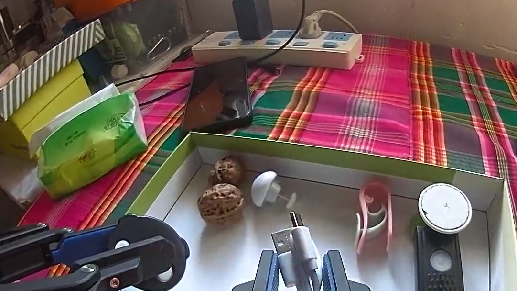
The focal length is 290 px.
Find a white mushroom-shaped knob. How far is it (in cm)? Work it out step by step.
Position in the image: (263, 188)
Edges: (273, 202), (275, 173)
Size in pixels = √((275 − 273)² + (202 − 173)²) = 29 px
Actual size ≈ 2.0 cm
Distance = focal length × actual size / size in pixels = 290 × 2.0 / 29 = 20.0 cm
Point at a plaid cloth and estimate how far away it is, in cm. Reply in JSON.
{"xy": [371, 104], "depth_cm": 27.7}
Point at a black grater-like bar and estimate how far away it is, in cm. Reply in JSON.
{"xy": [440, 286], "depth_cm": 13.3}
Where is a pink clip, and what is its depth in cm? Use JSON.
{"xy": [373, 221], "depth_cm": 17.6}
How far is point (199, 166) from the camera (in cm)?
24.4
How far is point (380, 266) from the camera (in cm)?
16.8
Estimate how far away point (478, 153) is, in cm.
22.3
